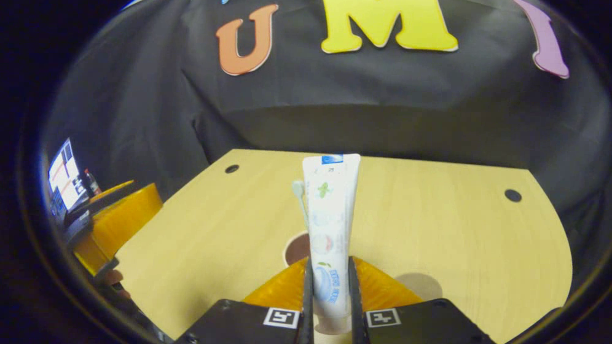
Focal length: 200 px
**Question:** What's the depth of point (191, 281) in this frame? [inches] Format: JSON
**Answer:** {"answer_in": 11.0}

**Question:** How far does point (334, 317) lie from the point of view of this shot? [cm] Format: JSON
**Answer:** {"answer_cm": 10.8}

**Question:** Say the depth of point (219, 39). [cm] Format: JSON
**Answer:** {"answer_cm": 56.8}

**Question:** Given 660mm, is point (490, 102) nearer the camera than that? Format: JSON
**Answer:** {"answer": true}

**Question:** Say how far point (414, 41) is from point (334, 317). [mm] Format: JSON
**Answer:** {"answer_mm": 598}

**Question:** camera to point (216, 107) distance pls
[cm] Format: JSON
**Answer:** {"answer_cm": 73.8}

